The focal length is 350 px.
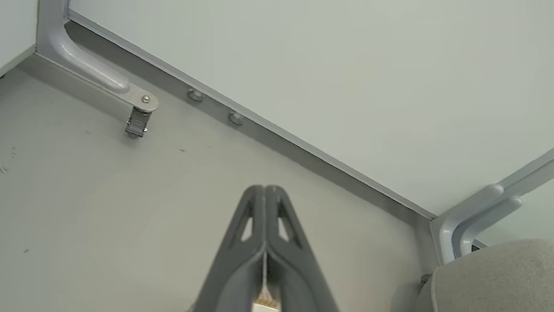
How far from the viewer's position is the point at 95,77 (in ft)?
2.041

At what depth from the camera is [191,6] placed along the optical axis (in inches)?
26.59

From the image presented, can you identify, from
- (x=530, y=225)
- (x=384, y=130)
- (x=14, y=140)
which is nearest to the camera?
(x=14, y=140)

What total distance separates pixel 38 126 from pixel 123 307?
36.0 centimetres

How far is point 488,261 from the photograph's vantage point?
1.984 ft

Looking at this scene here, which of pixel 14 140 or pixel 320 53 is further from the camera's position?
pixel 320 53

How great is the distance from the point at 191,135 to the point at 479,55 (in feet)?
1.897

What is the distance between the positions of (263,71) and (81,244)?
47.1cm

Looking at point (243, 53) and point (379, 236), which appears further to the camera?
point (379, 236)

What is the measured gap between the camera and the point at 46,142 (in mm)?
581

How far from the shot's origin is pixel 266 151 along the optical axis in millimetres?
873

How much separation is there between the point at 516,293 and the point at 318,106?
0.488 metres

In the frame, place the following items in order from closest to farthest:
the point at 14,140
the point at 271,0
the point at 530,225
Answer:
the point at 14,140 < the point at 271,0 < the point at 530,225

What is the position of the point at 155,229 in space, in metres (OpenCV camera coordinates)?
(-0.210, 0.127, 0.579)

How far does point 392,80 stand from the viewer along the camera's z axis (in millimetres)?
710

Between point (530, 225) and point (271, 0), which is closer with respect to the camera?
point (271, 0)

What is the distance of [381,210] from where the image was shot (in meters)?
0.963

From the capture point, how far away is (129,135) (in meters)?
0.687

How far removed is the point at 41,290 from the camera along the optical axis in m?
0.428

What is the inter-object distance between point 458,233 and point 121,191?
32.27 inches

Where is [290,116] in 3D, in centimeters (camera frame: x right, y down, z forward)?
(2.9, -8.6, 79.1)

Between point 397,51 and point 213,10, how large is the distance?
348 millimetres

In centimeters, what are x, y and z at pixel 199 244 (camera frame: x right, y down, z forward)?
(-14.0, 15.9, 60.4)
